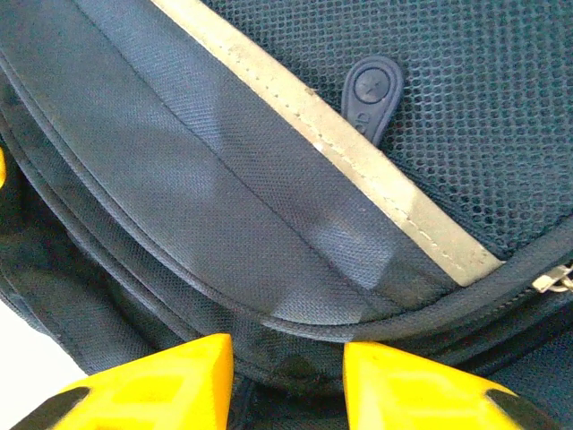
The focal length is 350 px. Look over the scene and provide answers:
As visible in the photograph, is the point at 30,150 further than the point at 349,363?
Yes

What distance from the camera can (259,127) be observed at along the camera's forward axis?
0.086 m

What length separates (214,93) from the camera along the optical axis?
0.090 meters

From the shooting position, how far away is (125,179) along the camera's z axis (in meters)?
0.102

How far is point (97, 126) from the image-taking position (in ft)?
0.351

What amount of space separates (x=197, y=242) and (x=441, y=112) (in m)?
0.067

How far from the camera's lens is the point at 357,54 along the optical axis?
84 mm

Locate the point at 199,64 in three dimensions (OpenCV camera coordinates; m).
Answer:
(-0.023, -0.040, 0.092)

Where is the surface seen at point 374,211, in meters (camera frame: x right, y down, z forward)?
(0.019, -0.001, 0.077)

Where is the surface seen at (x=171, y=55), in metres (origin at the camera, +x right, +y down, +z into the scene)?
(-0.031, -0.044, 0.095)

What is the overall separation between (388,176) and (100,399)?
0.227ft

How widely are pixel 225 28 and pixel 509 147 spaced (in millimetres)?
71

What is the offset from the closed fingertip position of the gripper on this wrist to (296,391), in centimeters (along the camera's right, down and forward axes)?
(0.2, 1.1, 0.2)

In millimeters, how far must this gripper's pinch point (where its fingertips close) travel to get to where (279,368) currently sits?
7

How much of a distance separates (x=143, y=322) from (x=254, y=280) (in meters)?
0.056

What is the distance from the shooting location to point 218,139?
0.092 m

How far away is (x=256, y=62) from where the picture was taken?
8.4 centimetres

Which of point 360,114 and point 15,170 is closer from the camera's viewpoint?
point 360,114

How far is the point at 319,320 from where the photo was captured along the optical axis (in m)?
0.087

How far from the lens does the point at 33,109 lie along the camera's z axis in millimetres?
114

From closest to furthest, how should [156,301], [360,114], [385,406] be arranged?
1. [385,406]
2. [360,114]
3. [156,301]

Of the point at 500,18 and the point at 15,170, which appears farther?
the point at 15,170

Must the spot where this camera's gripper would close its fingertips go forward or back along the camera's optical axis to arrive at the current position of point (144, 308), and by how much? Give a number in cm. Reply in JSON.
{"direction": "forward", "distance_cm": 2.8}

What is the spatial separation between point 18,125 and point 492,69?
147mm

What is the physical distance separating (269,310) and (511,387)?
0.057 metres

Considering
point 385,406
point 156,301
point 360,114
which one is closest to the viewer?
point 385,406

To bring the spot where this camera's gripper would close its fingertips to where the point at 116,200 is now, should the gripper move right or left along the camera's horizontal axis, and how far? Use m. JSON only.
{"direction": "left", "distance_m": 0.050}
